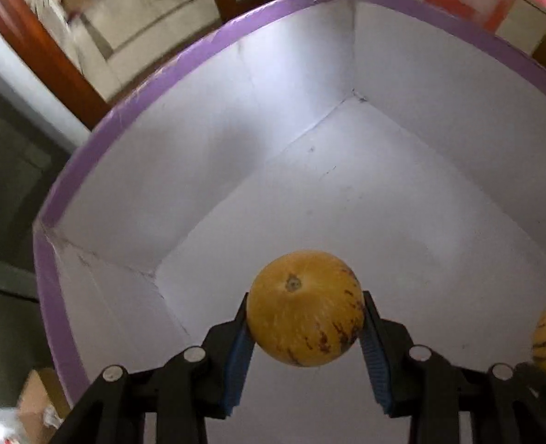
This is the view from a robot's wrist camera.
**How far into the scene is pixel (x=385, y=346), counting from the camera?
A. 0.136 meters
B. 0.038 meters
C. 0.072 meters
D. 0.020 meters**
C

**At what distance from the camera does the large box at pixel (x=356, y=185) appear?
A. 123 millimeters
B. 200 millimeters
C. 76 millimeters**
B

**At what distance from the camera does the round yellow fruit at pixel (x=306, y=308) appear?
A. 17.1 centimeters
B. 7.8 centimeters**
B

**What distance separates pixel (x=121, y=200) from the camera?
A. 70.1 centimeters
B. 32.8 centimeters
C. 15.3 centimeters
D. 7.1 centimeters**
C

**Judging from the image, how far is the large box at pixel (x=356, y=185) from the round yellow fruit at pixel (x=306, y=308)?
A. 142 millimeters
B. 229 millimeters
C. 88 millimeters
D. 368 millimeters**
A

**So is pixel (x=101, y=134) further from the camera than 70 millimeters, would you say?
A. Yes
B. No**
A

